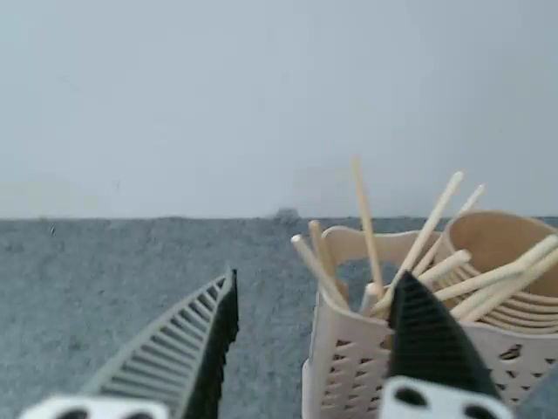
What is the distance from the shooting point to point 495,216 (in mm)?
257

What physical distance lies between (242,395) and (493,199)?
37.6 centimetres

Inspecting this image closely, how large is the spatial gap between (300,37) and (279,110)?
0.253 ft

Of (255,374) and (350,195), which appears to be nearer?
(255,374)

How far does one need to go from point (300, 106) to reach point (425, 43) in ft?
0.431

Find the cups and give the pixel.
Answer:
(501, 253)

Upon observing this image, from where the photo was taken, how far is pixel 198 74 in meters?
0.394

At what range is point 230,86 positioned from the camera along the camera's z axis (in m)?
0.403

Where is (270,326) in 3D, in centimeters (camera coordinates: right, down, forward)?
(-0.2, 10.7, 35.7)

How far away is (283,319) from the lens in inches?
14.30

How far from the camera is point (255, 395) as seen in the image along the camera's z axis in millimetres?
309

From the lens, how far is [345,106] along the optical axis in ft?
1.370

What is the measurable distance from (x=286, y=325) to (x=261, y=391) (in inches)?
2.51

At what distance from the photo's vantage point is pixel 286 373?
0.328m

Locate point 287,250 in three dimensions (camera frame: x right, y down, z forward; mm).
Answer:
(16, 46, 421)

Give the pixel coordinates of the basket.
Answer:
[349,367]

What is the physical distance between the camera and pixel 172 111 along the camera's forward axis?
0.418 meters
